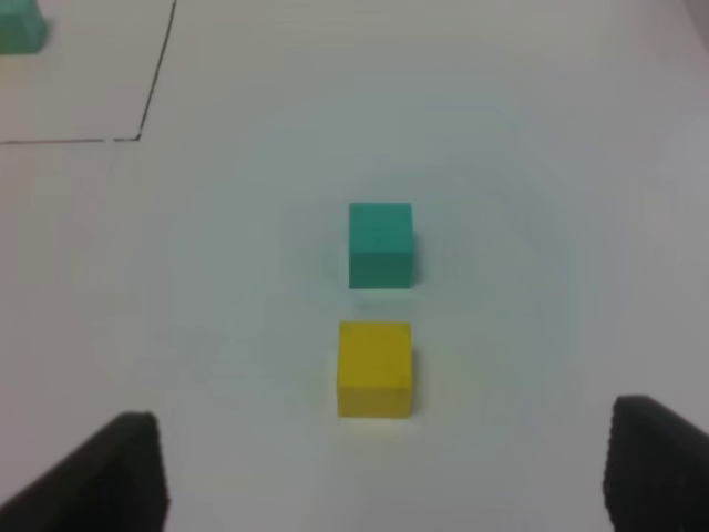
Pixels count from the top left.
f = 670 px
Relative to the camera, the spot at pixel (496,430) sits at a depth of 37.7 cm.
From the lens, the spot at pixel (188,492) is about 35.2 cm away.
The 3D distance between the spot at pixel (496,430) and the spot at pixel (511,336) comes to 6.4 cm.
Given the spot at pixel (568,450) and the spot at pixel (193,175), the farther one from the lens is the spot at pixel (193,175).
The vector from the spot at pixel (194,284) to the spot at pixel (105,225) has a length of 8.3 cm.
